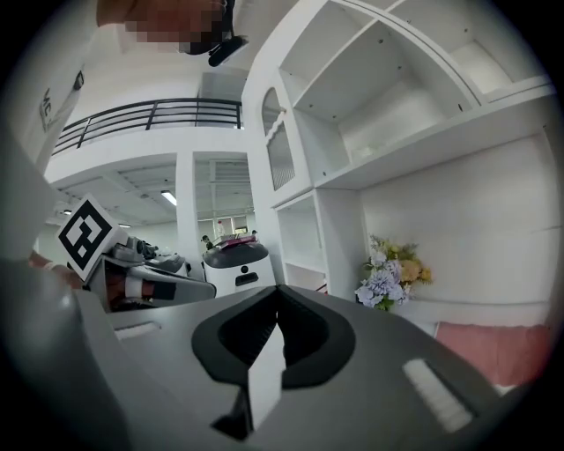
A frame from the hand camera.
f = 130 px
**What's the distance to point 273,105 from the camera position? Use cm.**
Point 273,105 lies at roughly 49.2 cm from the camera.

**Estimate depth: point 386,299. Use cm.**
The camera sees point 386,299 at a depth of 26.6 cm.

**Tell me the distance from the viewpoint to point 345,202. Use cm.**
Judging by eye, point 345,202 is 43.6 cm from the camera.

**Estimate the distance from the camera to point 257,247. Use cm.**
Point 257,247 lies at roughly 100.6 cm from the camera.

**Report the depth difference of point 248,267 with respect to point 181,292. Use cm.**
From the viewpoint, point 248,267 is farther than point 181,292 by approximately 77.8 cm.

